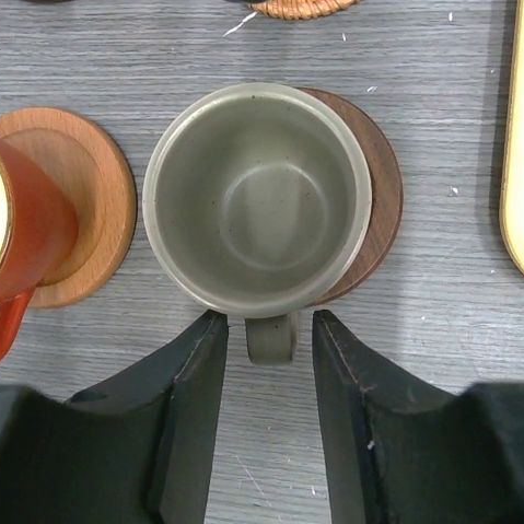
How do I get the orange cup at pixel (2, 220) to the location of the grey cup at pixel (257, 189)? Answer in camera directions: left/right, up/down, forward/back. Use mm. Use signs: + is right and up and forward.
(77, 13, 24)
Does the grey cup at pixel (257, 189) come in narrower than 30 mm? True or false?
False.
